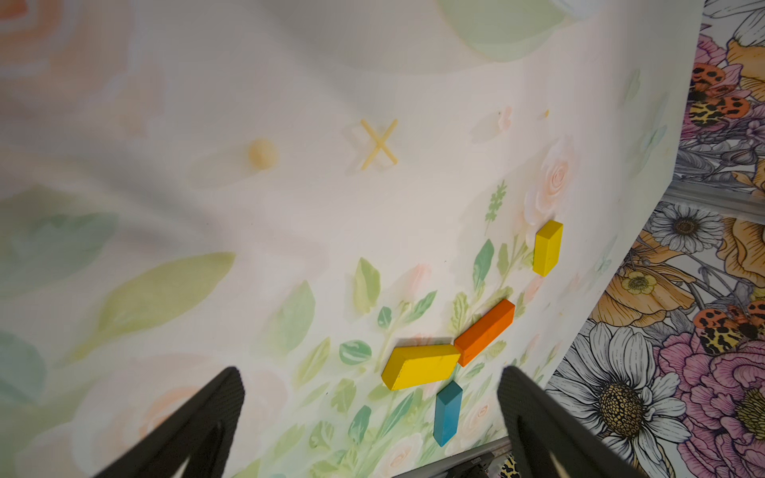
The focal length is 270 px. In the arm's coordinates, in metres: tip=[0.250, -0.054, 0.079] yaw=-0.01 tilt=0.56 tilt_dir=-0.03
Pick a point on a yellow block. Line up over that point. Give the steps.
Yellow block: at (418, 365)
Where the gripper would land: (306, 274)
Offset right in the image ≈ 0.081 m
Offset up in the image ≈ -0.113 m
Image right, in the arm's axes = (cos(yaw), sin(yaw)) = (cos(-0.01), sin(-0.01)) = (1.000, -0.010)
Image up, in the arm's axes = (-sin(yaw), cos(yaw)) = (0.010, 1.000)
Move = offset right × image right + offset up × image up = 0.081 × (1.000, -0.010) + (-0.113) × (0.010, 1.000) = (0.080, -0.114) m
New position = tip + move = (0.250, -0.054) + (0.080, -0.114) = (0.330, -0.168) m
Length of the move = √(0.080² + (-0.114)²) = 0.139 m
Lined up already (within 0.02 m)? 0.139 ≥ 0.02, so no
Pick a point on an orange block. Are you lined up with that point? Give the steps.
Orange block: at (479, 335)
Where the gripper would land: (306, 274)
Offset right in the image ≈ 0.168 m
Offset up in the image ≈ -0.132 m
Image right, in the arm's axes = (cos(yaw), sin(yaw)) = (cos(-0.01), sin(-0.01)) = (1.000, -0.010)
Image up, in the arm's axes = (-sin(yaw), cos(yaw)) = (0.010, 1.000)
Move = offset right × image right + offset up × image up = 0.168 × (1.000, -0.010) + (-0.132) × (0.010, 1.000) = (0.167, -0.134) m
New position = tip + move = (0.250, -0.054) + (0.167, -0.134) = (0.417, -0.188) m
Length of the move = √(0.167² + (-0.134)²) = 0.214 m
Lined up (within 0.02 m)? 0.214 ≥ 0.02, so no
